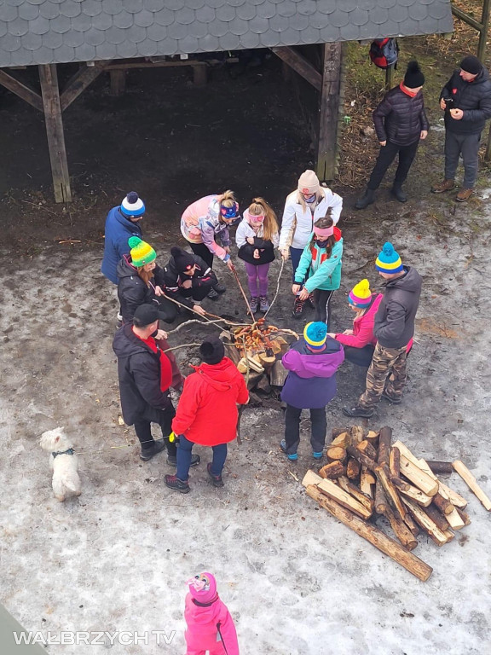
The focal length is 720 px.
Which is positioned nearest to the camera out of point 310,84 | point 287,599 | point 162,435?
point 287,599

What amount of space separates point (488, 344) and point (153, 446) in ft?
12.4

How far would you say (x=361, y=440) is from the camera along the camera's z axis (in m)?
6.48

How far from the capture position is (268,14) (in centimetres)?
818

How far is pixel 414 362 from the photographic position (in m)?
7.60

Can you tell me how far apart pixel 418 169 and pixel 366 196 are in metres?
1.30

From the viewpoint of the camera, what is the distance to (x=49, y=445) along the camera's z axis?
20.3 ft

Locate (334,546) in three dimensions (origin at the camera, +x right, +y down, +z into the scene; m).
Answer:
(0.73, 1.78, 5.90)

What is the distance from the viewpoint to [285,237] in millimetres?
7723

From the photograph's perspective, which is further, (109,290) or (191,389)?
(109,290)

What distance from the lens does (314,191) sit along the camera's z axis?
290 inches

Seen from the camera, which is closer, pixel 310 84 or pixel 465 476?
pixel 465 476

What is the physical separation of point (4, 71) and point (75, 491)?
643cm

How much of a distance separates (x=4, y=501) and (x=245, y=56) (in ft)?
29.5

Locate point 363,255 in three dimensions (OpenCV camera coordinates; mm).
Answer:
(1495, -912, 9172)

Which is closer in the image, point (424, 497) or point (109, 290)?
point (424, 497)

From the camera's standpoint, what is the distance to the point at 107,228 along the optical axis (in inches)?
290

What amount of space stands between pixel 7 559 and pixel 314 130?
7351 millimetres

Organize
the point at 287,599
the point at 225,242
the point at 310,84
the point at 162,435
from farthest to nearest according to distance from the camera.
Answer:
the point at 310,84 → the point at 225,242 → the point at 162,435 → the point at 287,599

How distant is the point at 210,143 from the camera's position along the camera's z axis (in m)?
11.3

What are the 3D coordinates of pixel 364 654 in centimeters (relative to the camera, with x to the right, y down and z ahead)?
(86, 235, 521)

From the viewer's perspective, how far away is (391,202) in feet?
33.0

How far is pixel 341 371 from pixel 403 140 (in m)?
3.63
